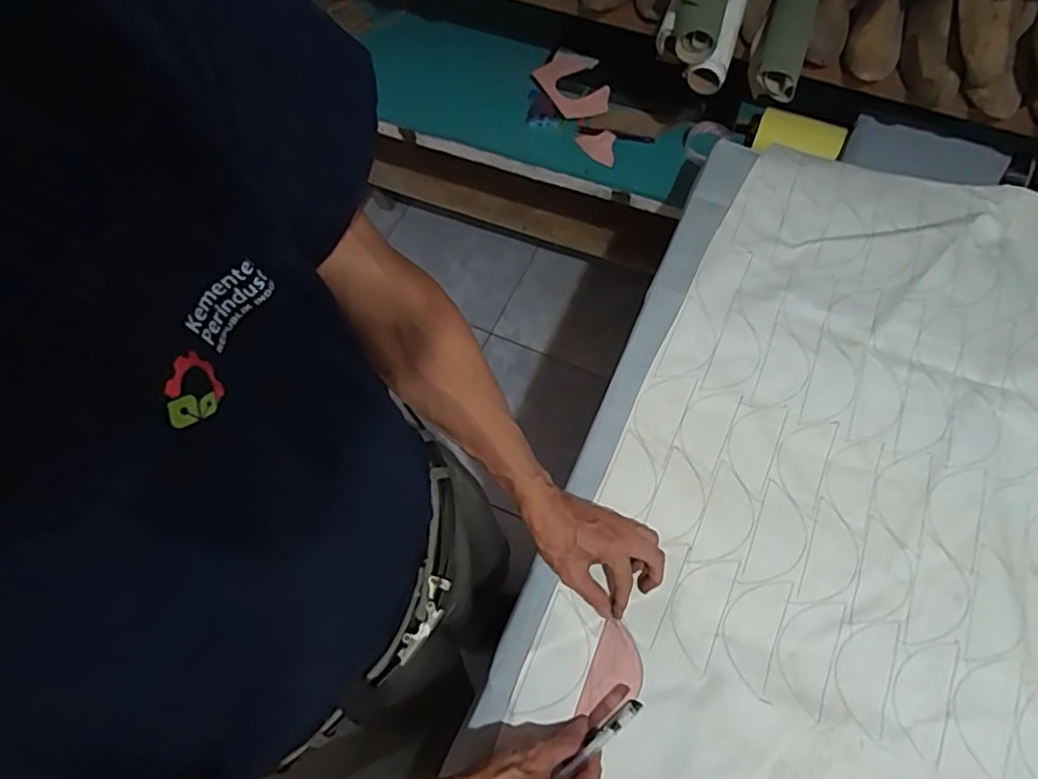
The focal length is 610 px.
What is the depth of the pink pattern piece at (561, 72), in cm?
110.3
